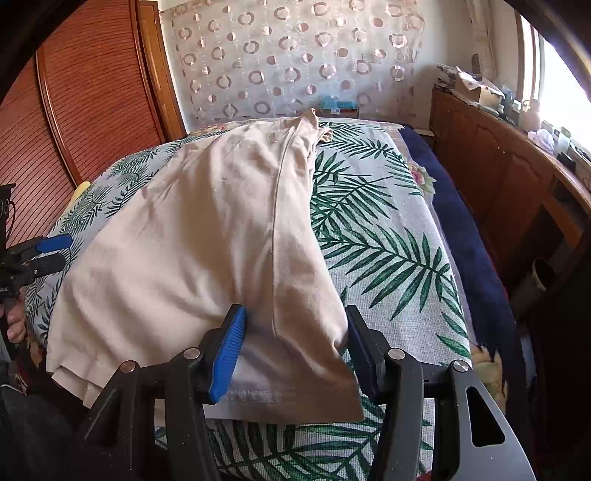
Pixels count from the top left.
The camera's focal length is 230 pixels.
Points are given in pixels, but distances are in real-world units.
point (x=401, y=86) distance from point (x=421, y=298) = 1991 mm
point (x=421, y=298) camera distance = 131 mm
d(point (x=230, y=257), point (x=317, y=384)) = 94 mm
farther item, point (x=335, y=300) vs point (x=401, y=86) = point (x=401, y=86)
foreground pick, point (x=237, y=383) vs point (x=153, y=312) = point (x=237, y=383)
point (x=230, y=257) range from camera = 147 mm
depth reading for point (x=317, y=384) = 93 mm
Euclidean distance point (x=335, y=300) to point (x=153, y=312) = 114 mm
